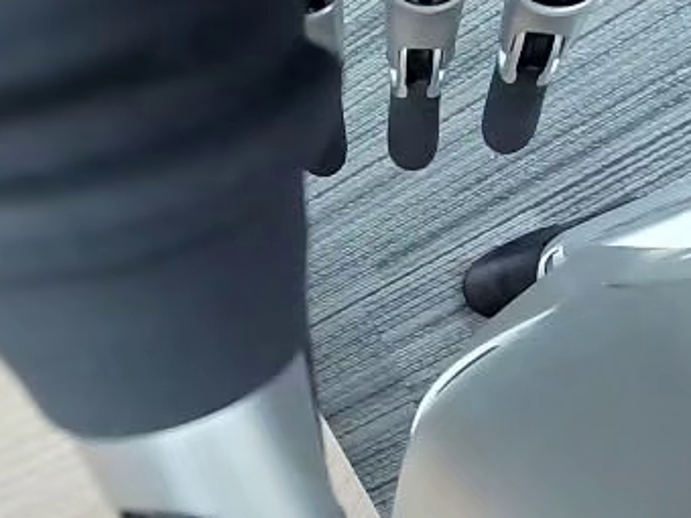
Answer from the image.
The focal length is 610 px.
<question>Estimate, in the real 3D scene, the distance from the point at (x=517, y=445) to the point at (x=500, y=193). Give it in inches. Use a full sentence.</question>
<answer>In the real scene, the point at (x=517, y=445) and the point at (x=500, y=193) are separated by 20.0in, point to point.</answer>
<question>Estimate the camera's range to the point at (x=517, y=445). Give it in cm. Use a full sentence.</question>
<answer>The z-distance from the camera to the point at (x=517, y=445) is 10.8cm.</answer>
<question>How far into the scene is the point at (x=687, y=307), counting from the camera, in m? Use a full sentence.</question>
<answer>From the lens, the point at (x=687, y=307) is about 0.123m away.</answer>
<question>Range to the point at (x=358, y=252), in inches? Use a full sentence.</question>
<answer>The z-distance from the camera to the point at (x=358, y=252) is 24.4in.</answer>
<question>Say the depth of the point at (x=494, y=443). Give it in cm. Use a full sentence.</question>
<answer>The z-distance from the camera to the point at (x=494, y=443) is 11.1cm.</answer>
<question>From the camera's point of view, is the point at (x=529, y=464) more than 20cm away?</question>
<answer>no</answer>
